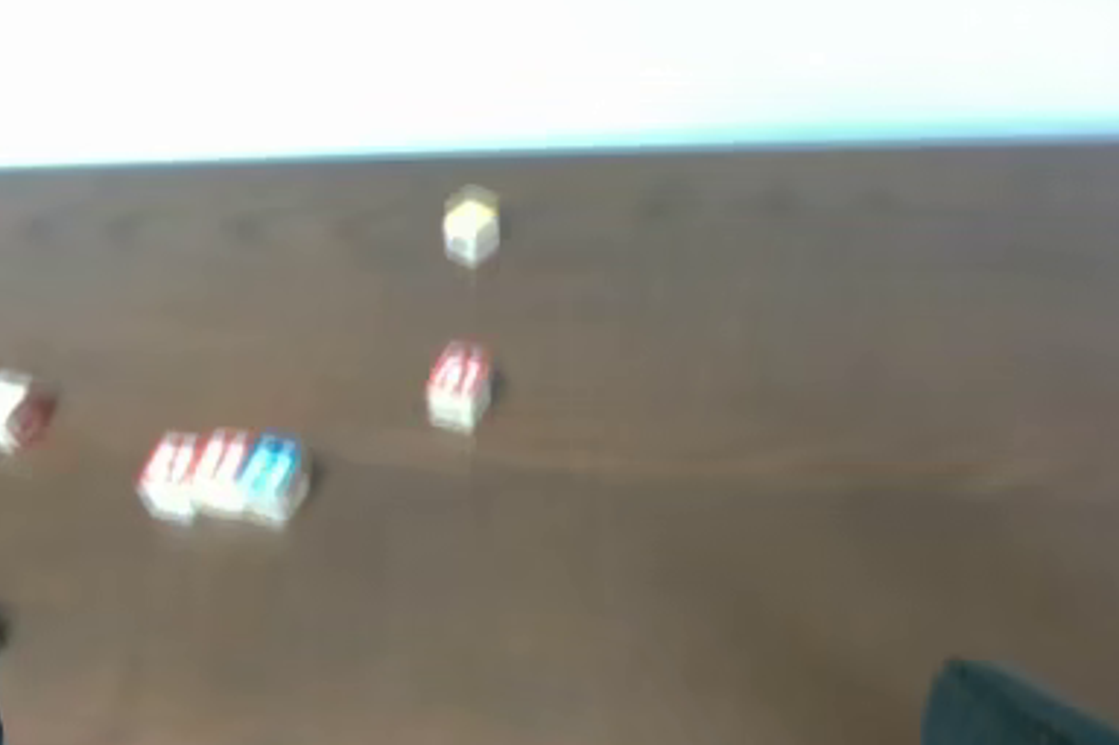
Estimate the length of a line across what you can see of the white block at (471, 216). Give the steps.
Actual size ≈ 5.8 cm
Endpoints: (471, 188), (471, 264)
Size in pixels = 264 - 188 = 76 px
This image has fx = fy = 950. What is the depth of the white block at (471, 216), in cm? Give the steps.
Depth = focal length · actual size / size in pixels = 950 · 5.8 / 76 = 72.5 cm
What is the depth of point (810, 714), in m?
0.445
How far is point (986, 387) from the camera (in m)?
0.566
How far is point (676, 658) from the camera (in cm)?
47.4
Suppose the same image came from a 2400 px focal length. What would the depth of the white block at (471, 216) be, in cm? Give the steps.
Depth = focal length · actual size / size in pixels = 2400 · 5.8 / 76 = 183.2 cm
